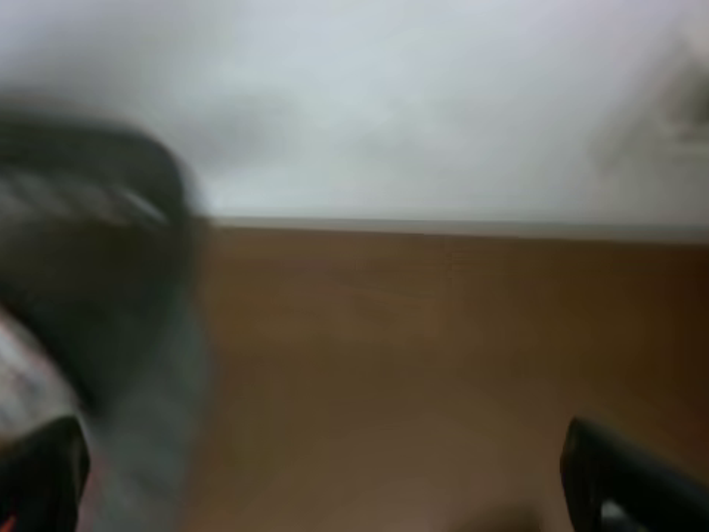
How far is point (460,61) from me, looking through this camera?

0.382 m.

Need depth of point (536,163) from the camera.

0.510 m.

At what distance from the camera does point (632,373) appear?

0.513 m.

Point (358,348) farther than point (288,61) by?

0.131 m.

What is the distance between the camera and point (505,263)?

0.555 m.

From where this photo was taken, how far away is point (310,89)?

0.400 m.

